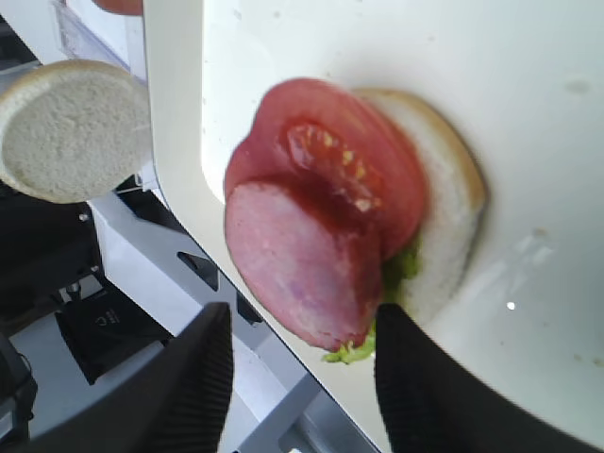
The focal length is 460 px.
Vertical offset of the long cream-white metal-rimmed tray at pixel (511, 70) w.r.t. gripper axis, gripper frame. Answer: The vertical component of the long cream-white metal-rimmed tray at pixel (511, 70)'s offset from the gripper axis, in the wrist image, is 2.6 inches up.
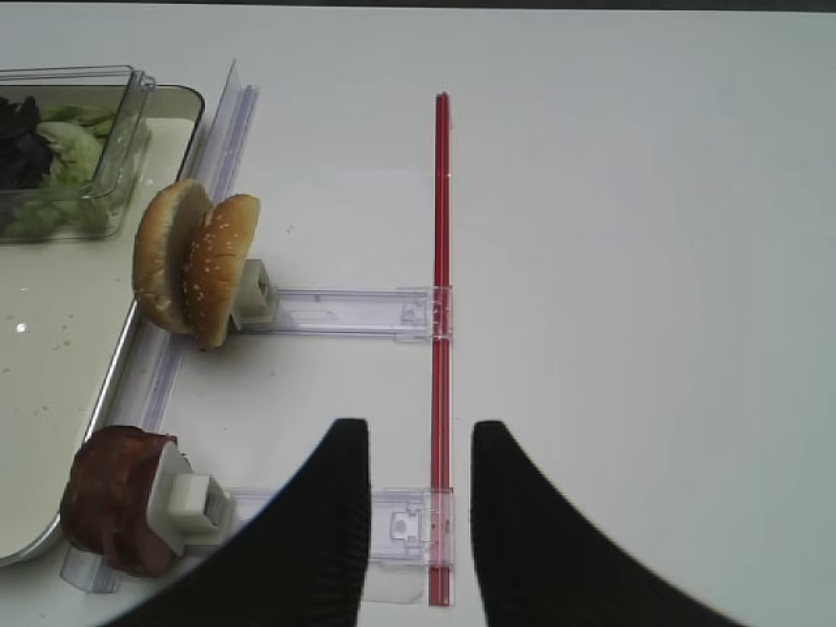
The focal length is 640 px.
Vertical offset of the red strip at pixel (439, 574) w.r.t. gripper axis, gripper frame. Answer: The vertical component of the red strip at pixel (439, 574)'s offset from the gripper axis, in the wrist image, is 6.8 inches down.
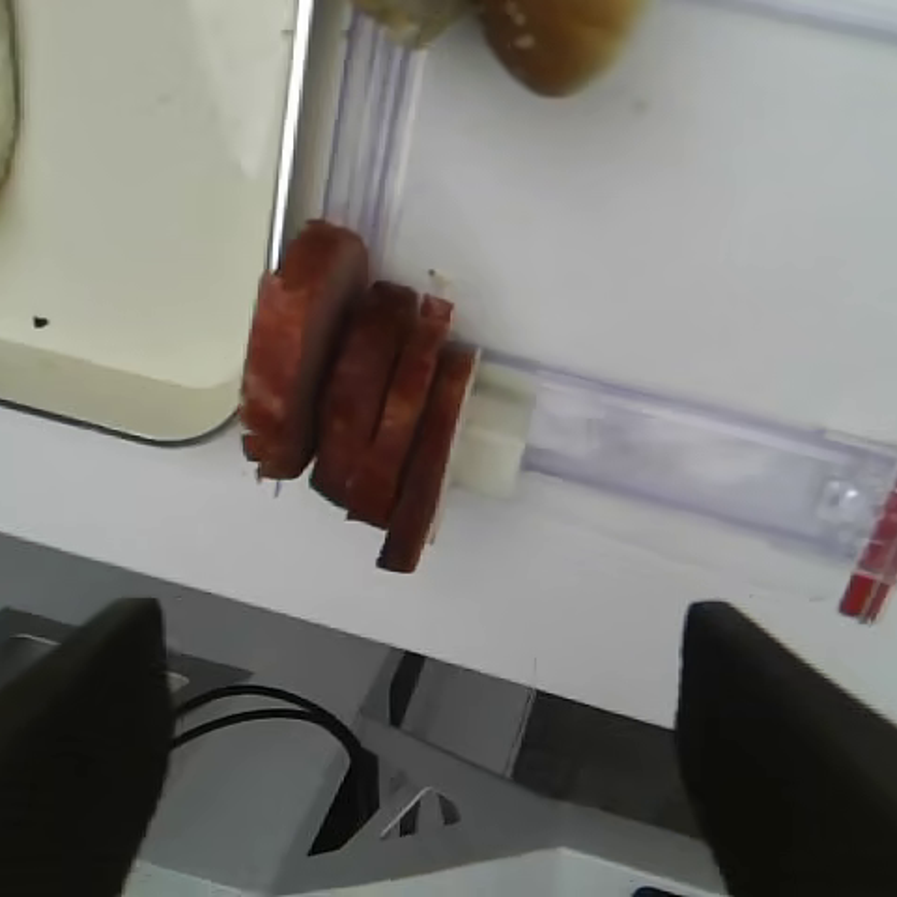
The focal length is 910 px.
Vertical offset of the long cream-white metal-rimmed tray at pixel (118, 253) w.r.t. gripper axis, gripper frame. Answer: The vertical component of the long cream-white metal-rimmed tray at pixel (118, 253)'s offset from the gripper axis, in the wrist image, is 0.8 inches up.
